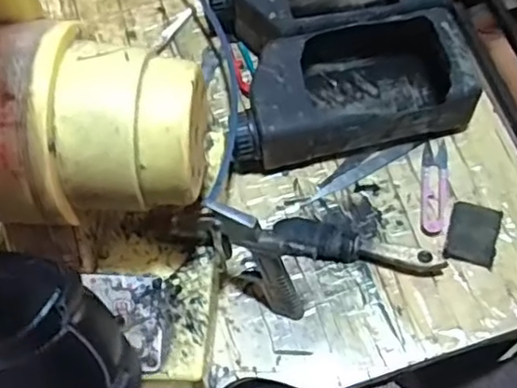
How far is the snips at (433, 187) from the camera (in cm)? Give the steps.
Endpoints: (437, 140), (435, 237)
Actual size ~ 8.7 cm
Size in pixels = sqrt((437 - 435)**2 + (237 - 140)**2) = 97 px
Focal length ~ 620 px
Depth = focal length * actual size / size in pixels = 620 * 8.7 / 97 = 55.6 cm
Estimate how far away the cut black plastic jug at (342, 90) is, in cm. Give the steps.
Endpoints: (240, 124), (477, 71)
Actual size ~ 22.4 cm
Size in pixels = sqrt((477 - 240)**2 + (124 - 71)**2) = 243 px
Depth = focal length * actual size / size in pixels = 620 * 22.4 / 243 = 57.2 cm
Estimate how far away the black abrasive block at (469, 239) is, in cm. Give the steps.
Endpoints: (480, 205), (467, 262)
Actual size ~ 5.1 cm
Size in pixels = sqrt((480 - 467)**2 + (262 - 205)**2) = 58 px
Depth = focal length * actual size / size in pixels = 620 * 5.1 / 58 = 54.5 cm
